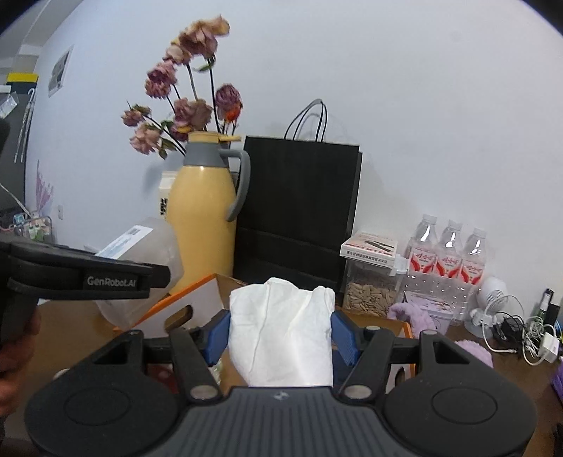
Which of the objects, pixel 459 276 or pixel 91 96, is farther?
pixel 91 96

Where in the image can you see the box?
(208, 299)

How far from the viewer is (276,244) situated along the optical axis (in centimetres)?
55.0

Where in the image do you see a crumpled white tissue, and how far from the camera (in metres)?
(282,334), 0.125 metres

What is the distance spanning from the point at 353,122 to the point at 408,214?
244 millimetres

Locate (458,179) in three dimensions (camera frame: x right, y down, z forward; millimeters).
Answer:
(392, -166, 469)

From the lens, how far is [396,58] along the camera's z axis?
17.48 inches

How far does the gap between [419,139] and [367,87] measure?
17.0cm

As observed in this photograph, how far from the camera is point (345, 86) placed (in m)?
0.51

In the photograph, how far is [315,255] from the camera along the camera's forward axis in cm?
51.6

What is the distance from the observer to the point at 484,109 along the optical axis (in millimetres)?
395

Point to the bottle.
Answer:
(148,260)

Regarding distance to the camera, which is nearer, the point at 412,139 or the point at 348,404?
the point at 348,404

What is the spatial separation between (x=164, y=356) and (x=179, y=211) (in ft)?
1.28

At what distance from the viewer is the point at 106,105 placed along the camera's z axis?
824mm

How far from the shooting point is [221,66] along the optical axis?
60.8 cm

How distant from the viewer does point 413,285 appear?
1.678ft

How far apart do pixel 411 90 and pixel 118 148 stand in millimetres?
1022

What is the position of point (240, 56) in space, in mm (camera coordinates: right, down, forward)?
(-119, -560, 579)

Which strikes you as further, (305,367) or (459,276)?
(459,276)
